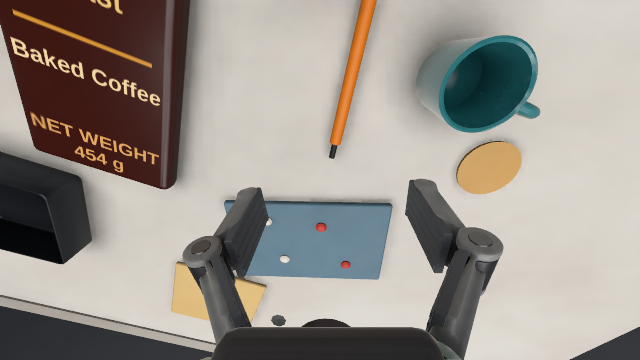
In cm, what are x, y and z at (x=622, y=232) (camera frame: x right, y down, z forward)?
(44.1, 7.7, 33.6)

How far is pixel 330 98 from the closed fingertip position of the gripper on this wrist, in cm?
16.2

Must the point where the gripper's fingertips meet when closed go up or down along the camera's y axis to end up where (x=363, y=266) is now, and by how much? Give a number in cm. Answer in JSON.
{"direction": "down", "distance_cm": 12.9}

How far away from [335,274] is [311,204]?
15.1 cm

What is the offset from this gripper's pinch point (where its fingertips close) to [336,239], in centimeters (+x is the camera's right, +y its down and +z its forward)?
(1.7, 7.7, 21.8)

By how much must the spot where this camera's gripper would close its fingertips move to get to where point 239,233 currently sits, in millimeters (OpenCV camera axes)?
(-45, 10, -29)

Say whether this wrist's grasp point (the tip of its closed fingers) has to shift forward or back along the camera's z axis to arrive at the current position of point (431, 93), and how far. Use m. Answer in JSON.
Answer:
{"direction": "forward", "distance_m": 0.066}

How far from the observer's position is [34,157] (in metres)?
0.313

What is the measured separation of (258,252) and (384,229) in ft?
0.667

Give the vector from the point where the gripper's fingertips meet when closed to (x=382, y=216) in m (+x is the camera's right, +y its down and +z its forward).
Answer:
(0.080, 0.037, 0.192)

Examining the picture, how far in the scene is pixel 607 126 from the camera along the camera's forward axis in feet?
0.857

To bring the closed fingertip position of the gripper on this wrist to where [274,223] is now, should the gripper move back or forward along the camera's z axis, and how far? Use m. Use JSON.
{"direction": "forward", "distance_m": 0.207}

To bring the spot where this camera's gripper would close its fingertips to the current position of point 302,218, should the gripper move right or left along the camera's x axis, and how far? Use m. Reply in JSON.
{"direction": "left", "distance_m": 0.034}

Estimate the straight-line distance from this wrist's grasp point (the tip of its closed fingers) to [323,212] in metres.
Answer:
0.195

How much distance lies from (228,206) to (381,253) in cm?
24.4

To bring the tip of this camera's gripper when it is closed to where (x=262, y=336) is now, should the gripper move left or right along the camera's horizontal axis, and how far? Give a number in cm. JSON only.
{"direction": "left", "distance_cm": 1.7}

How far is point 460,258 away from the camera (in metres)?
0.082

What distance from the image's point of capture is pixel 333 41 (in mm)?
230

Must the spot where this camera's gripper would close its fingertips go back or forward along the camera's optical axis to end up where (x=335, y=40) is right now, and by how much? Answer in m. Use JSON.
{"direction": "forward", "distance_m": 0.095}

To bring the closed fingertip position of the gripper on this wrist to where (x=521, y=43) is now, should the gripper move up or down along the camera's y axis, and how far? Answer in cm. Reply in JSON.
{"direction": "up", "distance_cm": 11.2}
